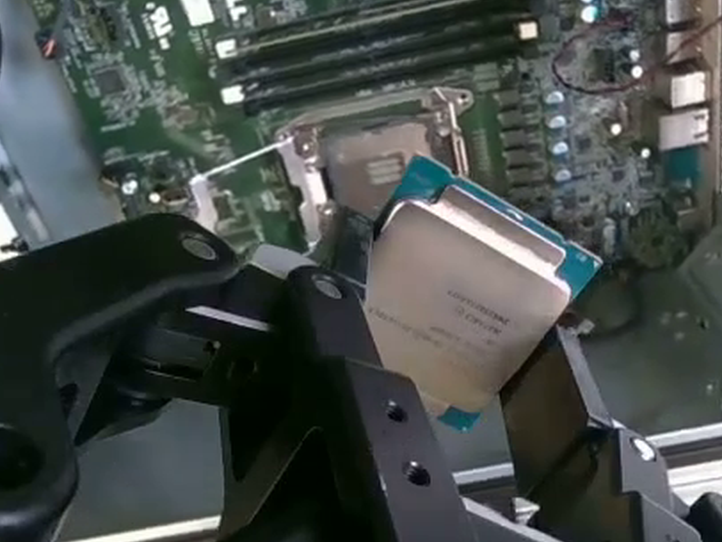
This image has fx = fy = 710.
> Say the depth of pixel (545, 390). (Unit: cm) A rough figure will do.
14 centimetres
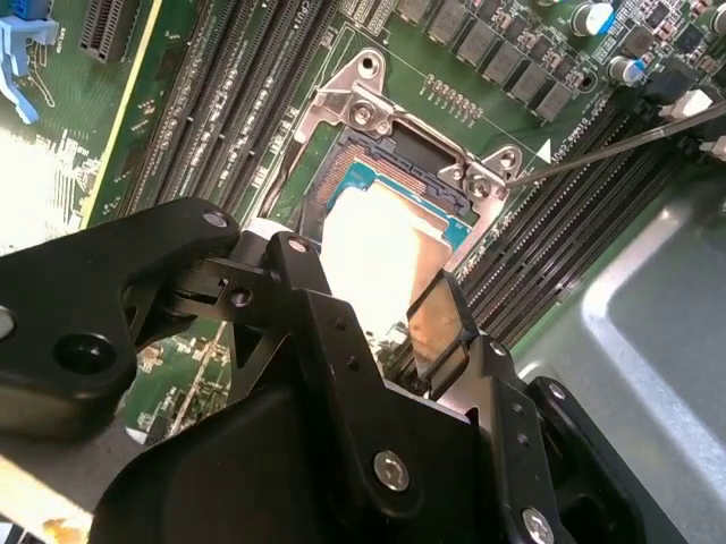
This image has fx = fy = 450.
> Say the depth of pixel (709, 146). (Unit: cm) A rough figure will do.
14 centimetres
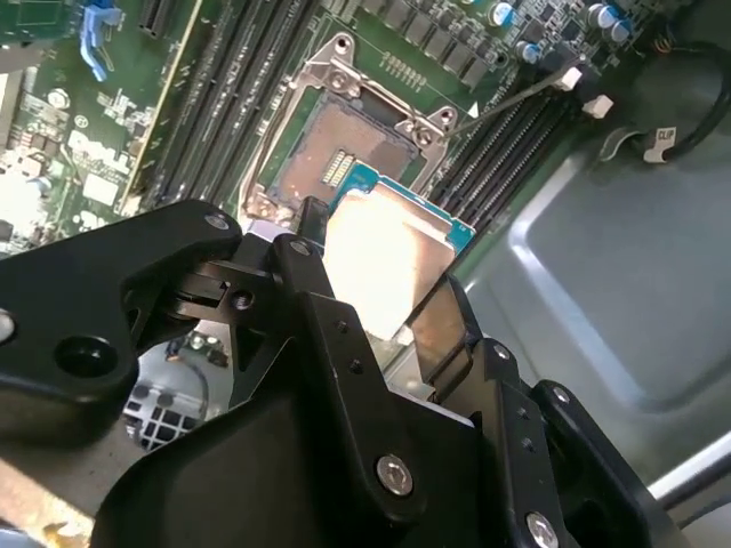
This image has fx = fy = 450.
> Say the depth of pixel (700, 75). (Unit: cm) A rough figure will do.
17 centimetres
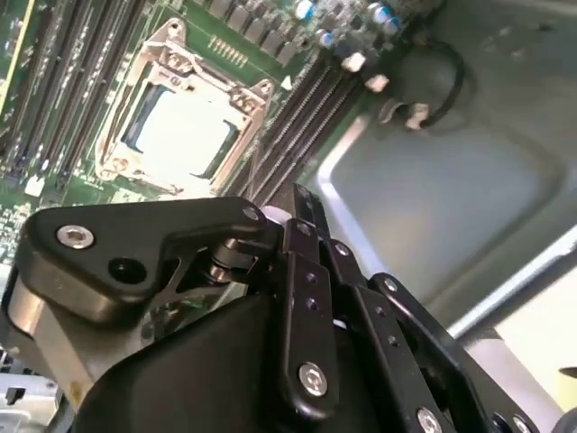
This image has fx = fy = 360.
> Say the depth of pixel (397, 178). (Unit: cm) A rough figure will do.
20 centimetres
